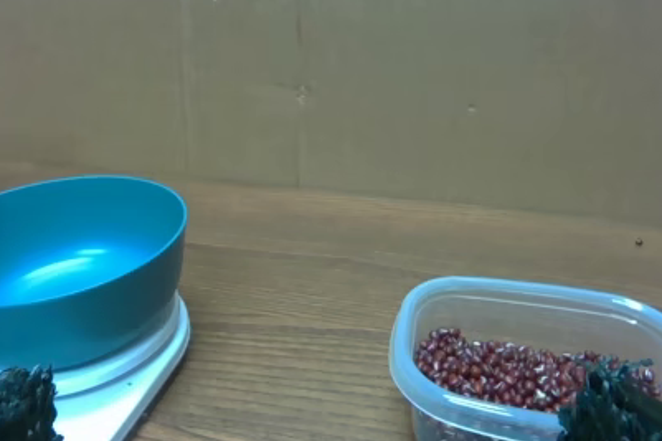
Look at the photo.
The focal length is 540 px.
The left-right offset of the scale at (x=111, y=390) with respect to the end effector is 12.5 cm to the left.
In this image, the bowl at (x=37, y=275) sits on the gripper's left.
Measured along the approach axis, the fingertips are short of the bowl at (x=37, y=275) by 26.3 cm.
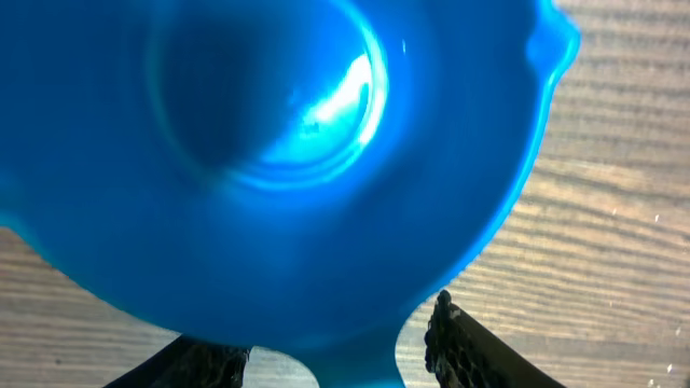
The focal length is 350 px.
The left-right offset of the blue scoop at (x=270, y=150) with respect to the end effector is 2.1 cm to the left.
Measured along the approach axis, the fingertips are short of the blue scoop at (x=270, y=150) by 2.4 cm.
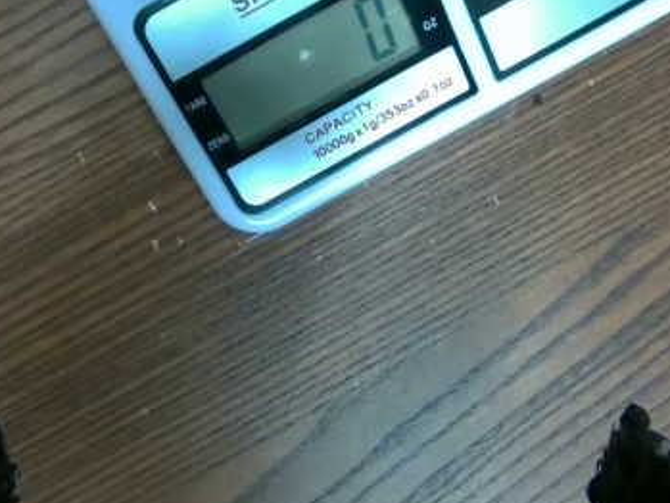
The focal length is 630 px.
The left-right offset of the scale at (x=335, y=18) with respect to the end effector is 0.5 cm to the right.
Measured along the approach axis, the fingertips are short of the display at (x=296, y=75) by 8.2 cm.
